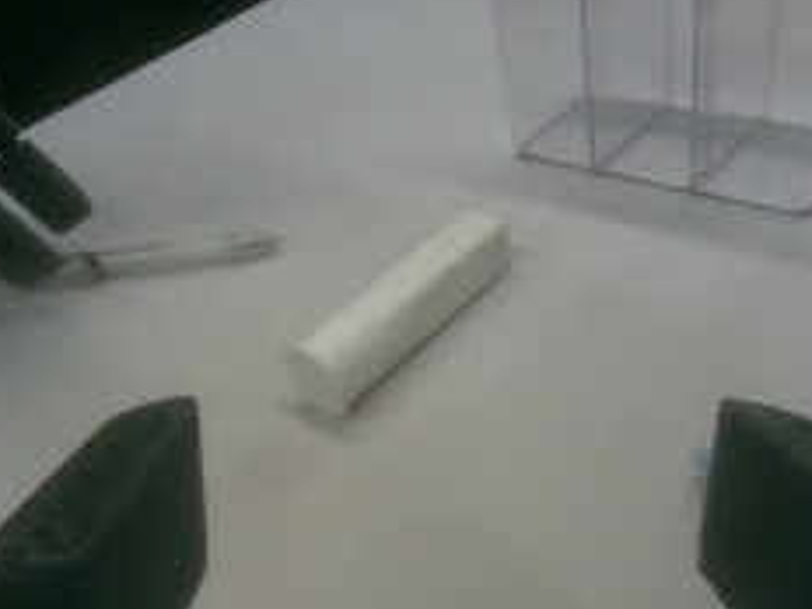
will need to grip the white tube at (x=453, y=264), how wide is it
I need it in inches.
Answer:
The real-world width of the white tube at (x=453, y=264) is close to 1.0 inches.
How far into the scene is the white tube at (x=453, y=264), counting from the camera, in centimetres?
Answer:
Relative to the camera, the white tube at (x=453, y=264) sits at a depth of 25.1 centimetres.
